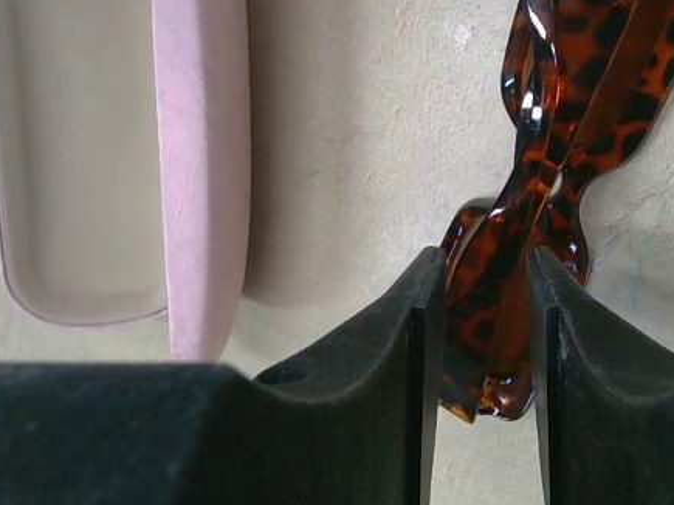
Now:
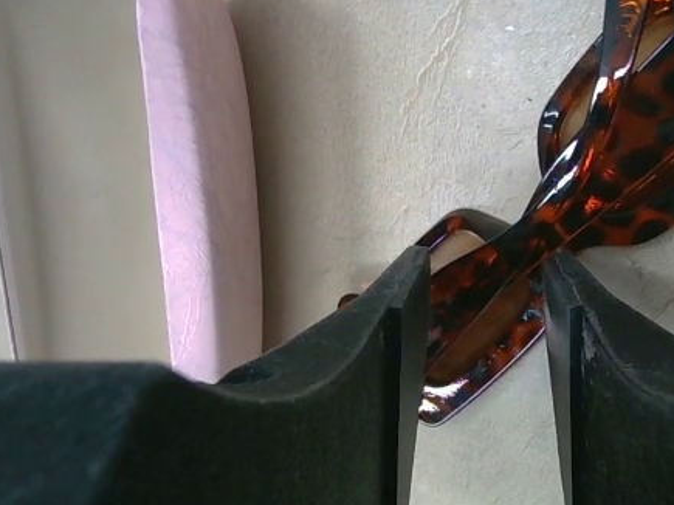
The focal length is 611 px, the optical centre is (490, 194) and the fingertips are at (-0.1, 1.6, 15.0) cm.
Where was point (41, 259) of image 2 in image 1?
[29, 148]
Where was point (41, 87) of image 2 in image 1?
out of view
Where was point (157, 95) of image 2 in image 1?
out of view
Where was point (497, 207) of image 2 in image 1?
[487, 106]
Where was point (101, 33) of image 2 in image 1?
out of view
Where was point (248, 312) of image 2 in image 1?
[238, 204]
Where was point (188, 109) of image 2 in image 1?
out of view
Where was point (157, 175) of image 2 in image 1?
[158, 48]
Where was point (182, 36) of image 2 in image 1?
out of view
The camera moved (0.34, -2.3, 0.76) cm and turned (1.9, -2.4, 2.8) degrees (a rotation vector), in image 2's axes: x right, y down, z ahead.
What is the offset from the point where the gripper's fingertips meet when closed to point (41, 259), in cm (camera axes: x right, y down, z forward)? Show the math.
Match in image 1: (29, 148)
Lens distortion: small
With the camera's turn undone = (29, 148) rotated by (-1.9, 2.4, -2.8) degrees = (67, 191)
Parallax in y = 191 - 259 = -68 px
Pixels from centre = 191 - 194 = -3 px
Depth = (focal length * move down - pixels from centre * move ahead) / parallax = (611 * (-2.3) - (-3) * 0.76) / (-68) = (-1405.3 - (-2.28)) / (-68) = -1403.02 / (-68) = 20.6 cm
Right of the camera: about -15.4 cm
Down from the camera: about 2.2 cm
Offset = (right, down, depth) - fingertips = (-15.4, 2.2, 20.6) - (-0.1, 1.6, 15.0) = (-15.3, 0.6, 5.6) cm
Between the fingers? no
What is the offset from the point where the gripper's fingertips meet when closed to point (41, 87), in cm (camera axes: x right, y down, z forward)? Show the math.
Match in image 1: out of view, so can't triangulate
Depth: about 19.0 cm
Right of the camera: about -14.2 cm
Down from the camera: about -3.4 cm
Offset = (right, down, depth) - fingertips = (-14.2, -3.4, 19.0) - (-0.1, 1.6, 15.0) = (-14.1, -5.0, 4.0) cm
Between the fingers? no
